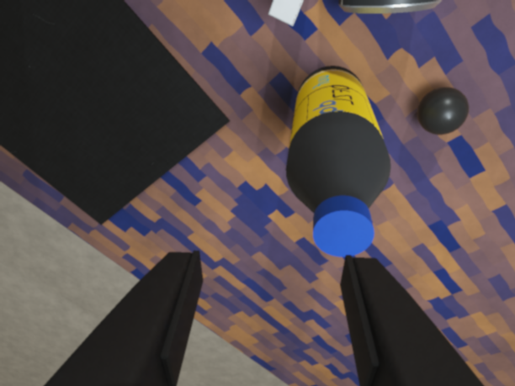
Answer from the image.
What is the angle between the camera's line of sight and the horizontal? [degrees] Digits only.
56
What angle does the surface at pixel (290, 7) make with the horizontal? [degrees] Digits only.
0
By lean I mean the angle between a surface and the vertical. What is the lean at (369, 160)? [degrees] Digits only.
26
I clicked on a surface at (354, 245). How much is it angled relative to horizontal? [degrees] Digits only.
0
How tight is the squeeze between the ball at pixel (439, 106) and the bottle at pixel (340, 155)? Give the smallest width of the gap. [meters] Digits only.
0.047
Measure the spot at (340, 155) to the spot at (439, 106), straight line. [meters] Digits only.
0.161
